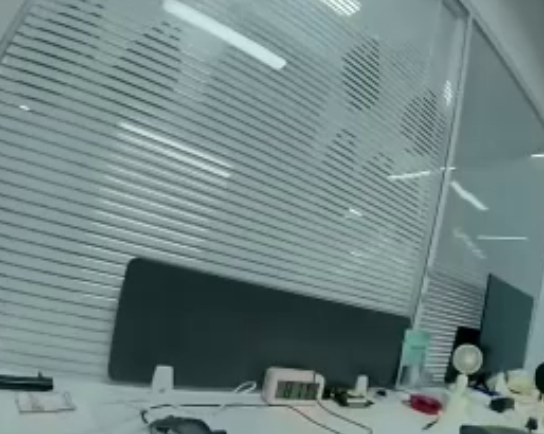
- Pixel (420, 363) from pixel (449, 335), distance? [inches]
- around 10.0 inches
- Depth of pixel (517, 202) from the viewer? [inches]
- around 53.5 inches
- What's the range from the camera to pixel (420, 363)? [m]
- around 0.881 metres
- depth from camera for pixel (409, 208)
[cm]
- around 99.3 centimetres
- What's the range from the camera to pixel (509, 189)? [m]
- around 1.315 metres
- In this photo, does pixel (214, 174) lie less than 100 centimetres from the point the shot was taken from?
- yes
